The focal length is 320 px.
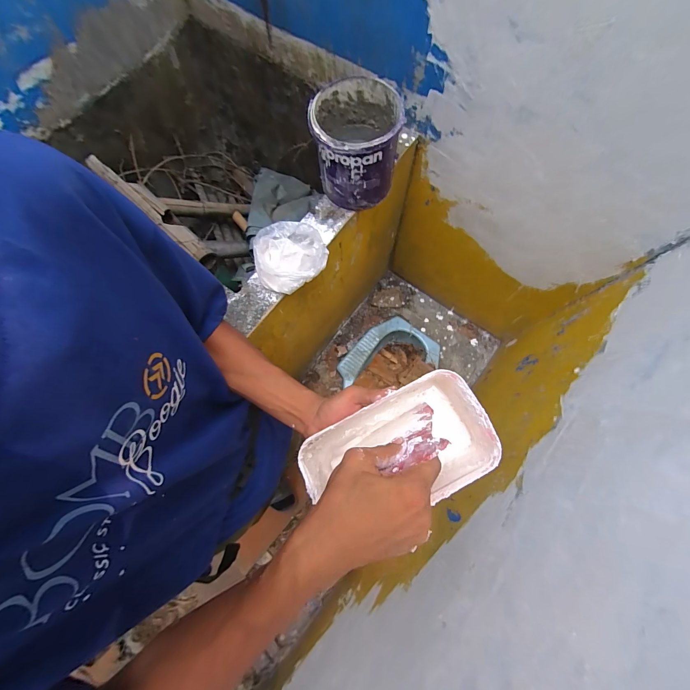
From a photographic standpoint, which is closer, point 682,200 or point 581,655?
point 581,655

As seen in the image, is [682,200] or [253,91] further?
[253,91]

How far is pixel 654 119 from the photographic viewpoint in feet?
1.778

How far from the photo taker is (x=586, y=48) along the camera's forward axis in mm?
516

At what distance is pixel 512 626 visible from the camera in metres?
0.420

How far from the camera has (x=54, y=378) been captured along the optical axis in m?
0.191

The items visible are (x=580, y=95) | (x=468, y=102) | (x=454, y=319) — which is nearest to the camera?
(x=580, y=95)

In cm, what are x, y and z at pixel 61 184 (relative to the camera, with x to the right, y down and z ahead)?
(-17.2, -9.7, 19.1)

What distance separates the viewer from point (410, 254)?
4.378 ft

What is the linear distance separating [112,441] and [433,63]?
34.50 inches

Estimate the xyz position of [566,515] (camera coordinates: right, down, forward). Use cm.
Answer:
(32.4, 24.8, 46.1)

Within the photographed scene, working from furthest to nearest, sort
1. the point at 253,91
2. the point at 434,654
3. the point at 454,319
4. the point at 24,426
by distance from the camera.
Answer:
the point at 454,319, the point at 253,91, the point at 434,654, the point at 24,426

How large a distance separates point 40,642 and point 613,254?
43.41 inches

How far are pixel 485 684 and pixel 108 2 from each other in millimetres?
1565

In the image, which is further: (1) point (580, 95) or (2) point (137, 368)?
(1) point (580, 95)

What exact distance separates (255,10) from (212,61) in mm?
323

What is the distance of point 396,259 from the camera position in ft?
4.653

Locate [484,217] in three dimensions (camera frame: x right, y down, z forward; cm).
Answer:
(40.3, -36.9, 91.3)

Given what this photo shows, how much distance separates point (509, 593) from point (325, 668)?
67.5 cm

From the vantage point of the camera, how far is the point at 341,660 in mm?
790

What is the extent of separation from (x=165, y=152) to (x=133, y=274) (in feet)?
3.832

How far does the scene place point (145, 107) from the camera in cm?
99.3

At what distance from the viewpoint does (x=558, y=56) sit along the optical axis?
1.780 feet
